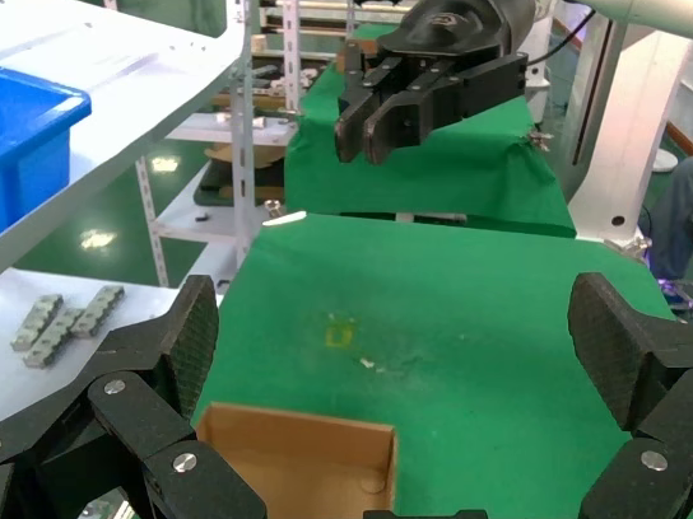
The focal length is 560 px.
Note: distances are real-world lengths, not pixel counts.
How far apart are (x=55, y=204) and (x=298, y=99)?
44.32 inches

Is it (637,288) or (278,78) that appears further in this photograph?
(278,78)

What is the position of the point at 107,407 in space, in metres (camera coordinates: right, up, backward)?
(-0.043, -0.027, -0.100)

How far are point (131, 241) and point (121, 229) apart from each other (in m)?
0.107

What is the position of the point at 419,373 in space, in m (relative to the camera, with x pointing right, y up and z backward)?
(0.083, -0.130, -0.632)

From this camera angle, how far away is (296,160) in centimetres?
135.8

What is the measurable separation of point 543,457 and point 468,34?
41.0 cm

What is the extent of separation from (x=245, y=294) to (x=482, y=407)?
0.336 meters

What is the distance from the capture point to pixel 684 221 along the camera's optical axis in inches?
73.55

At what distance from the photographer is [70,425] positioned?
4.06 inches

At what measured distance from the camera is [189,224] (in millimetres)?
1736

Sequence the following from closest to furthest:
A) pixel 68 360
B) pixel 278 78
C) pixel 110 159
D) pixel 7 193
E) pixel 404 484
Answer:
1. pixel 7 193
2. pixel 110 159
3. pixel 404 484
4. pixel 68 360
5. pixel 278 78

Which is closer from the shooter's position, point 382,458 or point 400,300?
point 382,458

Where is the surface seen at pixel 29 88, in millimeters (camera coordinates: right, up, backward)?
(-218, 118, -381)

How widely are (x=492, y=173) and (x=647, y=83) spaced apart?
72.5 cm

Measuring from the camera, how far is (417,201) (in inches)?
55.33

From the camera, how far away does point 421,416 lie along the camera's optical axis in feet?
1.901

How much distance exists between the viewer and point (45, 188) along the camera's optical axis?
0.363 meters

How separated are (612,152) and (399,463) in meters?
1.605

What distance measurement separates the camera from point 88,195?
16.02 inches

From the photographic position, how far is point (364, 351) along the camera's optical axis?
0.658m

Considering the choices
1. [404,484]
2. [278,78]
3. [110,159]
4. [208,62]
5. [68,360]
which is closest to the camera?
[110,159]

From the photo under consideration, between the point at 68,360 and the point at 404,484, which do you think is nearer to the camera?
the point at 404,484
